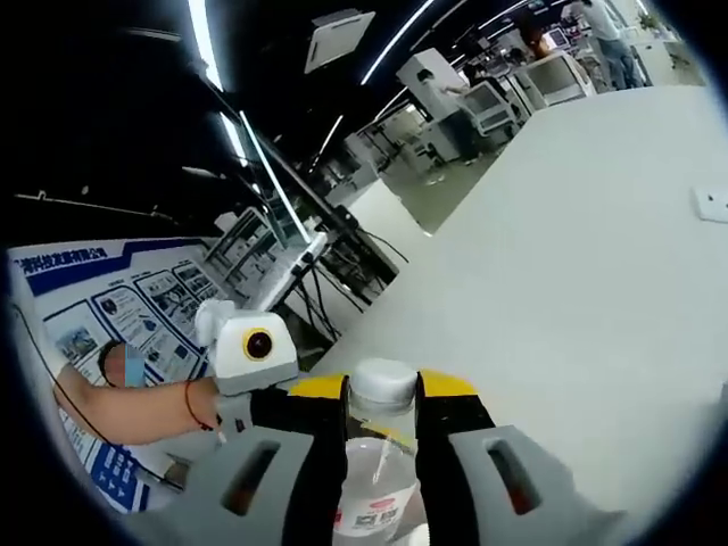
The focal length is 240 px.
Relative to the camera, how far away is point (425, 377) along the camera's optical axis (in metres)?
0.10

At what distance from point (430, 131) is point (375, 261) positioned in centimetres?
367.8

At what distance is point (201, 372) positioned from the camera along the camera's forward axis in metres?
1.67

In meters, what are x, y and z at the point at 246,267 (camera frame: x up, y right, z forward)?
(-0.060, -2.429, 3.982)

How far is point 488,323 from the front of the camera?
22.3cm

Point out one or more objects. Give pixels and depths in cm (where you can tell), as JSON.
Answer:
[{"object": "plate", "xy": [711, 205]}, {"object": "cap", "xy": [382, 382], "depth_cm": 9.8}]

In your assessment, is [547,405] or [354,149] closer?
[547,405]

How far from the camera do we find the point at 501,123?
2.02 meters

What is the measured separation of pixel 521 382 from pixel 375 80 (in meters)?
5.13

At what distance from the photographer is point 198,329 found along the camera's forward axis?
0.15m

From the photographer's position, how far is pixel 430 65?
110.34 inches

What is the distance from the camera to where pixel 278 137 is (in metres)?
3.78

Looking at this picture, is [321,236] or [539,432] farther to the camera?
[321,236]

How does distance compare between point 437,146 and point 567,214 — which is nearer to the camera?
point 567,214

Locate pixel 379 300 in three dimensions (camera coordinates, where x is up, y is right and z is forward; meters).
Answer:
(-0.064, 0.004, 0.419)

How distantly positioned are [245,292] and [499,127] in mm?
4731

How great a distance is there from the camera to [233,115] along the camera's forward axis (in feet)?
1.17

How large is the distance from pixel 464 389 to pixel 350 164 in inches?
191.76
